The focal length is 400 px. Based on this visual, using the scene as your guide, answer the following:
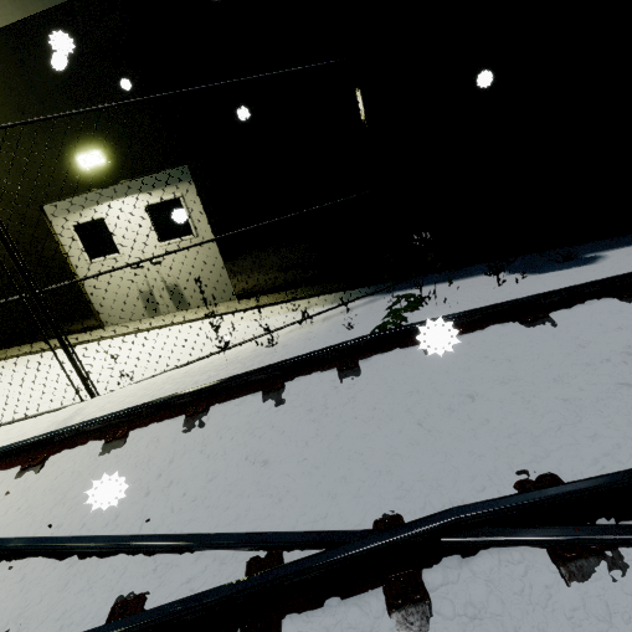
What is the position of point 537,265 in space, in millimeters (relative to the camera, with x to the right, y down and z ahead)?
(3135, -717, 5395)

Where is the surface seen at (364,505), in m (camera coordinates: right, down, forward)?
(0.27, 1.04, 2.16)

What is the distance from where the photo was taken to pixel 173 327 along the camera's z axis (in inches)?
293

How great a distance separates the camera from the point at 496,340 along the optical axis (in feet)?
11.0

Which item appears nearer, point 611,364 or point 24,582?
point 24,582

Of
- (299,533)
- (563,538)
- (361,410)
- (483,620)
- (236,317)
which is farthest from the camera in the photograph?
(236,317)

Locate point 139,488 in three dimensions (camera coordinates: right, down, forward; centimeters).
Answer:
(-124, 123, 293)

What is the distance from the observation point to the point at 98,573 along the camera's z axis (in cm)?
232

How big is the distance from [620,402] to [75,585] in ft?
10.9

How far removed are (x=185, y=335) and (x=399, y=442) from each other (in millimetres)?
5005

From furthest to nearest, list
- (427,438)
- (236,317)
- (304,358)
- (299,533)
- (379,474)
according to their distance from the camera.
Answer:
(236,317) → (304,358) → (427,438) → (379,474) → (299,533)

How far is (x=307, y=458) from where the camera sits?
8.87 ft

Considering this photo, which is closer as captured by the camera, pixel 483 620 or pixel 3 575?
pixel 483 620

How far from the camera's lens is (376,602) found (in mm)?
1674

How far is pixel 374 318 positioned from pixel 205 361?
7.12 feet

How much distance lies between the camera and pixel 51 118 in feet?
13.8

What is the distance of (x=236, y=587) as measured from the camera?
5.78 feet

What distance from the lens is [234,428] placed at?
3.27 meters

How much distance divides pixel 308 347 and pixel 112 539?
93.9 inches

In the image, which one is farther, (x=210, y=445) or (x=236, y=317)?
(x=236, y=317)

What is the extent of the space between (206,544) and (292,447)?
0.84 meters

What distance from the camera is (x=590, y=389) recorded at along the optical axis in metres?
2.47

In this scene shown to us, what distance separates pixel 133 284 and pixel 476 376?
697cm
